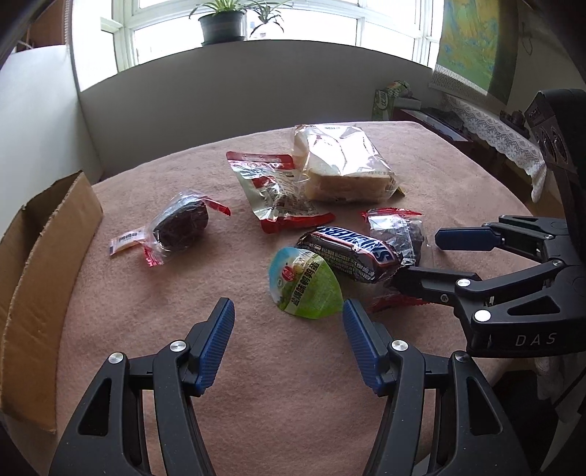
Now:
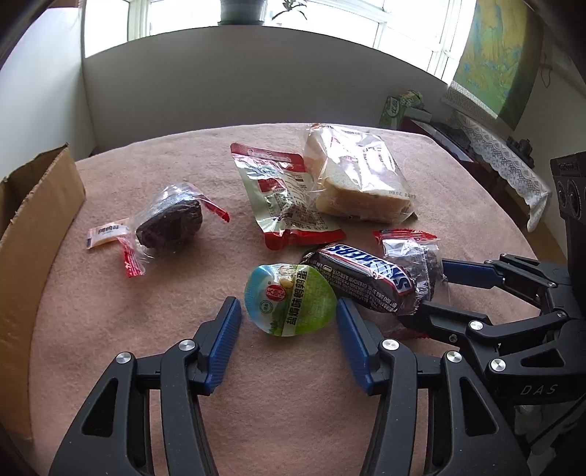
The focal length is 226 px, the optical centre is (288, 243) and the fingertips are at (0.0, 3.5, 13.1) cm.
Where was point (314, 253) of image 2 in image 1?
[306, 236]
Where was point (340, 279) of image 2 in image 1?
[328, 255]
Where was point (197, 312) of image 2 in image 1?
[209, 290]
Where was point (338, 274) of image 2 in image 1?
[326, 251]
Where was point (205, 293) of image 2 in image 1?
[215, 275]
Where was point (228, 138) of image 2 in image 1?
[225, 149]
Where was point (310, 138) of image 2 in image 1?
[296, 139]
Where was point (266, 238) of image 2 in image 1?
[262, 224]
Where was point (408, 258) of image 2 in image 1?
[392, 231]
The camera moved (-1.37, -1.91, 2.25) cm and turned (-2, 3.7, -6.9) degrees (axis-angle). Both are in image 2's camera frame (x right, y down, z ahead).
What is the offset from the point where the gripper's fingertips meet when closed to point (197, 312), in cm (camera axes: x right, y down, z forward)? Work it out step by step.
Match in image 1: (209, 290)
Lens distortion: small
Without the rotation = (209, 290) rotated by (2, -3.7, 6.9) degrees = (188, 272)
Disparity in y = 272 − 312 = -40 px
Pixels from centre = 272 − 243 = 29 px
Depth = (focal length × move down − pixels from centre × move ahead) ÷ disparity = (226 × (-1.91) − 29 × 2.25) ÷ (-40) = (-431.66 − 65.25) ÷ (-40) = -496.91 ÷ (-40) = 12.4 cm
Right of the camera ≈ -5.5 cm
Down from the camera ≈ 4.2 cm
Offset = (right, down, depth) − fingertips = (-5.5, 4.2, 12.4) − (0.0, 3.5, 13.1) = (-5.5, 0.7, -0.7) cm
Would the fingertips close on that exact spot? no
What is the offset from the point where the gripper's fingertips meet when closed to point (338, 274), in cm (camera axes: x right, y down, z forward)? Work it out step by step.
Match in image 1: (326, 251)
Lens distortion: small
Without the rotation = (326, 251) rotated by (2, -3.7, 6.9) degrees = (310, 247)
Disparity in x = 310 − 338 = -28 px
Pixels from centre = 310 − 288 = 22 px
Depth = (focal length × move right − pixels from centre × move ahead) ÷ disparity = (226 × (-1.37) − 22 × 2.25) ÷ (-28) = (-309.62 − 49.5) ÷ (-28) = -359.12 ÷ (-28) = 12.8 cm
Right of the camera = (x − centre x) × depth ÷ focal length = (338 − 288) × 12.8 ÷ 226 = 2.8 cm
Down from the camera = (y − centre y) × depth ÷ focal length = (274 − 243) × 12.8 ÷ 226 = 1.8 cm
Offset = (right, down, depth) − fingertips = (2.8, 1.8, 12.8) − (0.0, 3.5, 13.1) = (2.8, -1.7, -0.3) cm
Would the fingertips close on that exact spot? maybe
